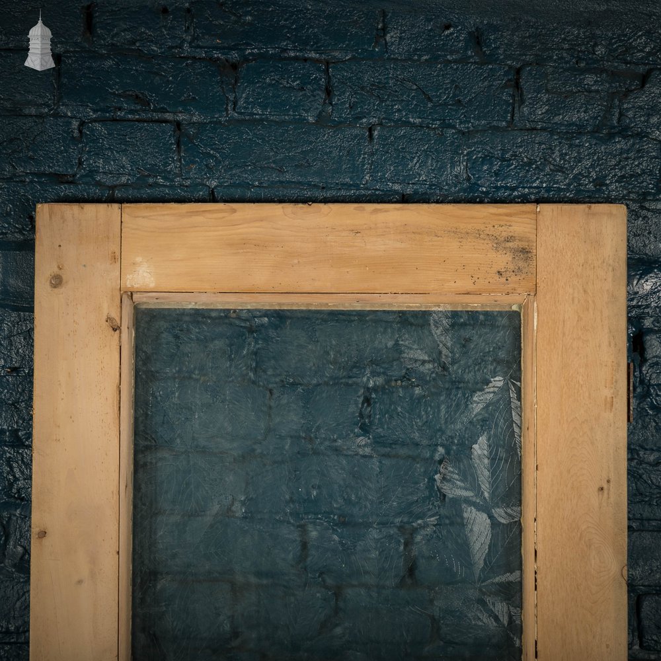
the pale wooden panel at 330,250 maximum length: 0.489m
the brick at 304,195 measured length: 0.227m
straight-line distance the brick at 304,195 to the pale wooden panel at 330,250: 0.080m
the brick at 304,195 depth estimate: 1.036m
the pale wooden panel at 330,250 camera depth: 1.013m
